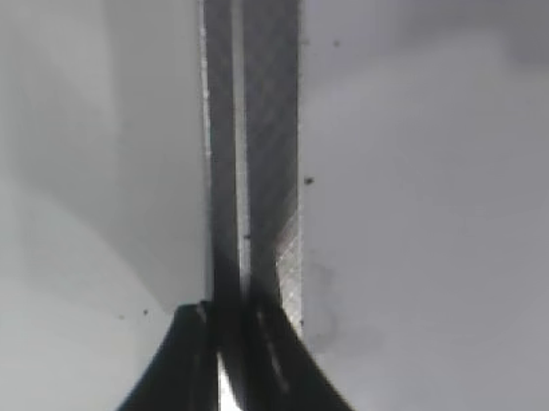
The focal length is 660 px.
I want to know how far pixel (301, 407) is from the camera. 8.5 centimeters, roughly.
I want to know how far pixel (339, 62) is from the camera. 11.5 centimeters, roughly.
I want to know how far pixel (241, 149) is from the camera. 11.6 centimeters, roughly.
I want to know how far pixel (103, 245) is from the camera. 12.2 centimeters, roughly.
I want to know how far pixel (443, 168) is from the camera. 12.4 centimeters, roughly.
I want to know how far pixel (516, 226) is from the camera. 12.9 centimeters, roughly.
